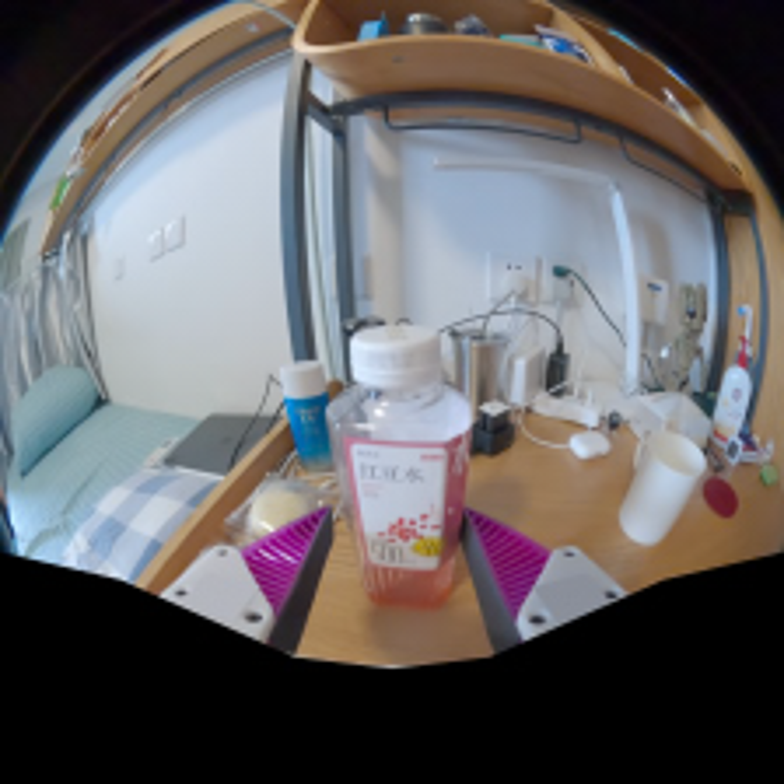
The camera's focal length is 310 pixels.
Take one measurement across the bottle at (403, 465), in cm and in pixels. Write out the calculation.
True size ~ 5.9 cm
Edges: (337, 465), (467, 465)
Size in the image = 467 - 337 = 130 px
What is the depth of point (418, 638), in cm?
15.8
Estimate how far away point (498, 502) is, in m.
0.283
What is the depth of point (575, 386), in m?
0.408
